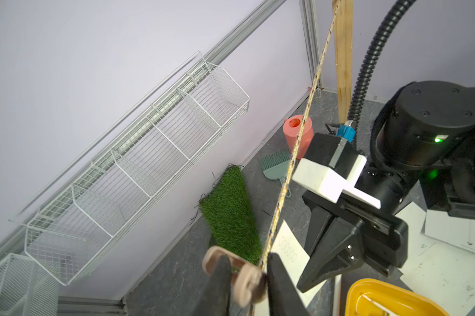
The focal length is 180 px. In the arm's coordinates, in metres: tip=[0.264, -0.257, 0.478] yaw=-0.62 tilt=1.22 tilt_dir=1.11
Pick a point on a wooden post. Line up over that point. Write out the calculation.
Wooden post: pixel (343, 35)
Going straight down, the gripper lands at: (325, 315)
Gap right in the picture ≈ 0.154 m
Gap up in the picture ≈ 0.323 m
Picture right, in the arm's axes = (cos(yaw), sin(yaw)) = (cos(-0.62), sin(-0.62)) = (0.814, -0.581)
Picture up, in the arm's axes = (-sin(yaw), cos(yaw)) = (0.581, 0.814)
Move = gap right × picture right + gap up × picture up = 0.154 × (0.814, -0.581) + 0.323 × (0.581, 0.814) = (0.313, 0.173) m
Goal = tip + move = (0.264, -0.257) + (0.313, 0.173) = (0.577, -0.084) m
Distance to move = √(0.313² + 0.173²) = 0.358 m
Lined up before the move (within 0.02 m)? 0.358 ≥ 0.02, so no
